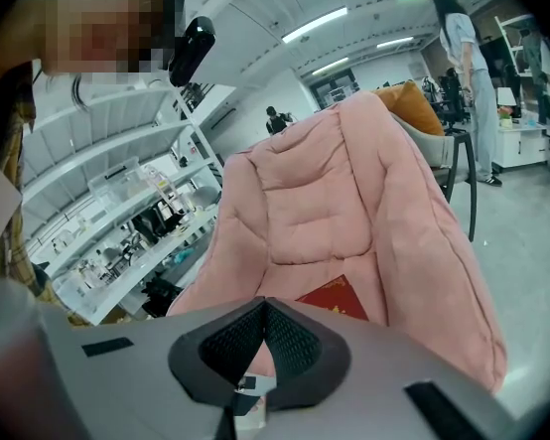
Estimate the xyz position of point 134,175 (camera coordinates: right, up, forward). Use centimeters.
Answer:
(-104.0, 33.8, 82.9)

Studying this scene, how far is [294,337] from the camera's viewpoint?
2.75 inches

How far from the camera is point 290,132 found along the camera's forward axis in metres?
0.49

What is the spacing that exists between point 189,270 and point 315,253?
150.9 centimetres

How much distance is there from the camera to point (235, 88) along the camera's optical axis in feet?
9.64

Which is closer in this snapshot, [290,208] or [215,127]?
[290,208]

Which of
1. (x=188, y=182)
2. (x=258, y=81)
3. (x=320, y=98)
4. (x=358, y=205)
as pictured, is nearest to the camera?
(x=358, y=205)

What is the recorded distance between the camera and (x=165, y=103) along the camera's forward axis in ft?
3.88

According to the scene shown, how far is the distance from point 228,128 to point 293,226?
5446 millimetres

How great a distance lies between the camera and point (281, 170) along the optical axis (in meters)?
0.53

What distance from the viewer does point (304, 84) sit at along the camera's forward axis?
357.6 centimetres

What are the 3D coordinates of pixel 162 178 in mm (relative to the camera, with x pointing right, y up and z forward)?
(-802, 302, 889)

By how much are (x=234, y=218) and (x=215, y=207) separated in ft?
2.81

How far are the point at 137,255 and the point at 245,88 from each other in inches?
200.96

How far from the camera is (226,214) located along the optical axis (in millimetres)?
530

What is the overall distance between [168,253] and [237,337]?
1086 millimetres

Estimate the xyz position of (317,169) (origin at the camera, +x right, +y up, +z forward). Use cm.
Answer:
(14.2, 16.9, 47.8)

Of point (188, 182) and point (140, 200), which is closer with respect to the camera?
point (140, 200)

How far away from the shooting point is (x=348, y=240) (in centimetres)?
41.6

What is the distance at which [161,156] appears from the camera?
1376 millimetres

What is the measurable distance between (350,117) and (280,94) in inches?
184.06

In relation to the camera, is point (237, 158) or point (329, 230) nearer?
point (329, 230)

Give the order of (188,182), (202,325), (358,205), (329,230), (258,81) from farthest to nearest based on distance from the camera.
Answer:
(258,81), (188,182), (329,230), (358,205), (202,325)
